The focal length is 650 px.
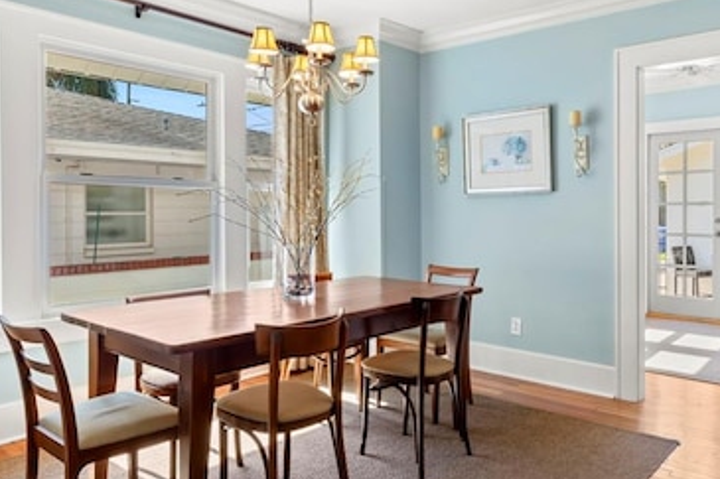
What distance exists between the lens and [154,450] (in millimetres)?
3358

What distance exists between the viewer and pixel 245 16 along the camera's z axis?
4.37 meters

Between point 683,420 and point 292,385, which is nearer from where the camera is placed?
point 292,385

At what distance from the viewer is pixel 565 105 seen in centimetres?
418

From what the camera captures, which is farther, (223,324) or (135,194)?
(135,194)

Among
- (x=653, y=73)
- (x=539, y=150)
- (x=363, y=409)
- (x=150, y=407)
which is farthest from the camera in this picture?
(x=653, y=73)

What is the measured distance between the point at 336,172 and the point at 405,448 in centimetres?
237

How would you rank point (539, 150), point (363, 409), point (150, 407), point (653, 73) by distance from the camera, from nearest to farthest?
1. point (150, 407)
2. point (363, 409)
3. point (539, 150)
4. point (653, 73)

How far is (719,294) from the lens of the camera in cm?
639

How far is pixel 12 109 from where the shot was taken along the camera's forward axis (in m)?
3.41

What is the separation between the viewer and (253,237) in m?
4.65

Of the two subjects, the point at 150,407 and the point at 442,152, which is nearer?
the point at 150,407

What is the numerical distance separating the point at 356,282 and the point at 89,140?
175cm

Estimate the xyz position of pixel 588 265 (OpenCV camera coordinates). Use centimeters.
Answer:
(149, 16, 412)

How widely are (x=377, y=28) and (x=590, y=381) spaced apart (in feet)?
9.25

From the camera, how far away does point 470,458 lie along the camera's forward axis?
10.2 ft

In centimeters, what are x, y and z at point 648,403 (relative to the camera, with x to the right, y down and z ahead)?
(176, 100, 389)

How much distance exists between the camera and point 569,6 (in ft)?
13.3

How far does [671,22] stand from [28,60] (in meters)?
3.61

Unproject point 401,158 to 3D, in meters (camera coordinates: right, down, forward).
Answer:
(0.32, -0.62, 4.85)

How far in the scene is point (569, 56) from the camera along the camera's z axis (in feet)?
13.6

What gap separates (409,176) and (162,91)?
73.8 inches

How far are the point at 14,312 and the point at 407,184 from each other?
107 inches
